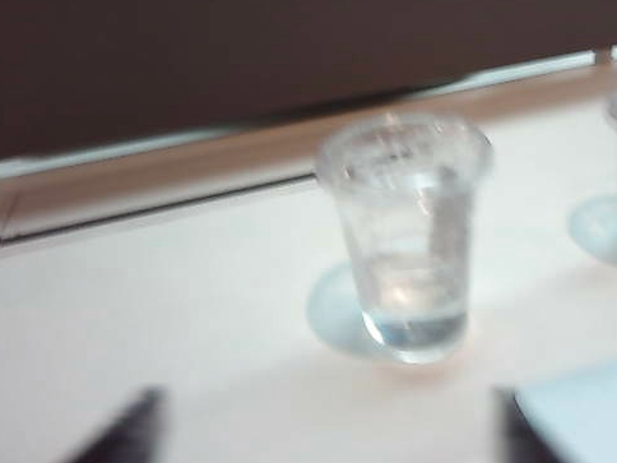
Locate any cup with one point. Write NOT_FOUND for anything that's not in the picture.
[404, 234]

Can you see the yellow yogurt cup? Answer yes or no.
No

